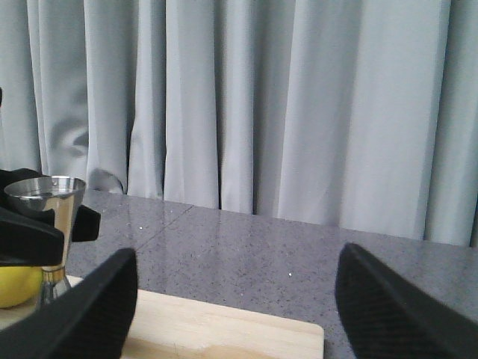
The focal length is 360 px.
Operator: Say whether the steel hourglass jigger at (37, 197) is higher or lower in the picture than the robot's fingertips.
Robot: Higher
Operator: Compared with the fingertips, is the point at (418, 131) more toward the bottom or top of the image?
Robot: Top
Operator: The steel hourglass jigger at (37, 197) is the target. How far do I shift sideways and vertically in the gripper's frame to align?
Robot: 12.1 centimetres left / 2.1 centimetres down
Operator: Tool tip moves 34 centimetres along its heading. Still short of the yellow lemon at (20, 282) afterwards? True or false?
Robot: False
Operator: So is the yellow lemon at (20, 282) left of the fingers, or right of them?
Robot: Left
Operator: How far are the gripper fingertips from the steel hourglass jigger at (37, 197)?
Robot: 16.0 centimetres
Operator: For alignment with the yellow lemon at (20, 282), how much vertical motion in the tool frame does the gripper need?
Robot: 14.3 centimetres down
